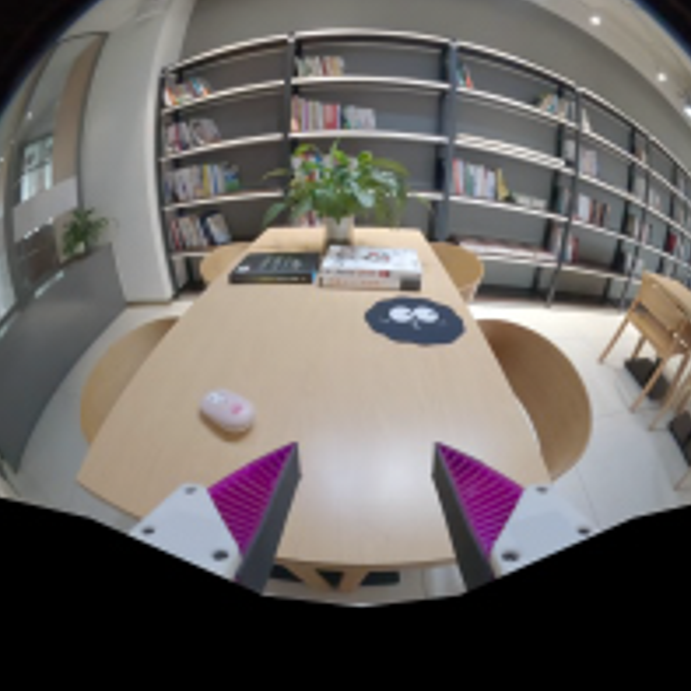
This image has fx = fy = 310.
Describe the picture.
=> A gripper with purple ridged fingers is held over a wooden table with a mouse, a dark mat, books and a potted plant, with bookshelves behind.
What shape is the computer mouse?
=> A rounded oval.
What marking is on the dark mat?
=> It has a cartoon face with big white eyes.
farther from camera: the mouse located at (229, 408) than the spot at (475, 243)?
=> no
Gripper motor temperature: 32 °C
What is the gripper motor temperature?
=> The gripper motor temperature is 32 °C.
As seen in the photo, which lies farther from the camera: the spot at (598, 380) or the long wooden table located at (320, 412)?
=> the spot at (598, 380)
